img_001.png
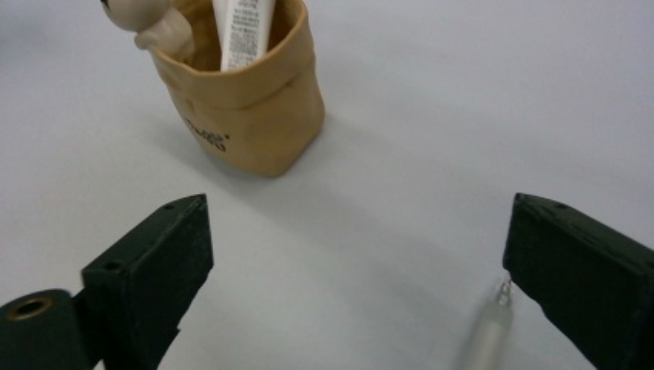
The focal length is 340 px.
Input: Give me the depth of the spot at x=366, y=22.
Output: 26.3 cm.
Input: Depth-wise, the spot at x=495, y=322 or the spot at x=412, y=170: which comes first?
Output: The spot at x=495, y=322.
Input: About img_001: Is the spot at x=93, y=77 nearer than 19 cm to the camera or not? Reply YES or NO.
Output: NO.
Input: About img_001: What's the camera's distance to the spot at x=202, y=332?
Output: 15.3 cm.
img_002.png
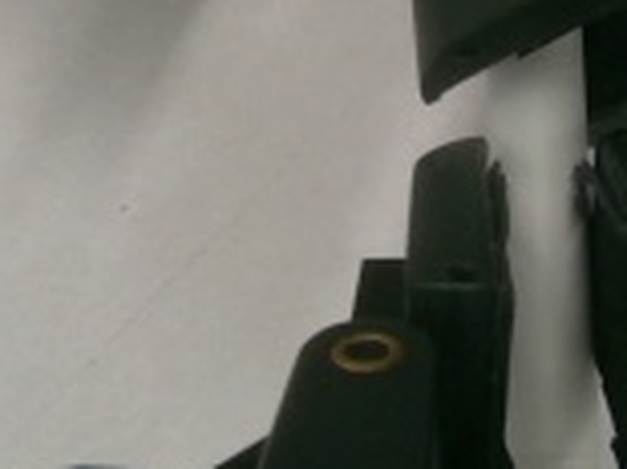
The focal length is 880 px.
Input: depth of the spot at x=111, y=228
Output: 16.7 cm.
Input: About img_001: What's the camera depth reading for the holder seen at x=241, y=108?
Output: 14.5 cm.
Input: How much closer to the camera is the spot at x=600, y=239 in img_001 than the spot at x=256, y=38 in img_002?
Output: 10.1 cm.
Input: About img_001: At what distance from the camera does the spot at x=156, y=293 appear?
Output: 6.8 cm.
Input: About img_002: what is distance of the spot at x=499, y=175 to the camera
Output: 9.1 cm.
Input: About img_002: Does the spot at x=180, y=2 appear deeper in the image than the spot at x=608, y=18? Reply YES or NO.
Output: YES.
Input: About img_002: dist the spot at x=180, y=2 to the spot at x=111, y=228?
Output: 4.5 cm.
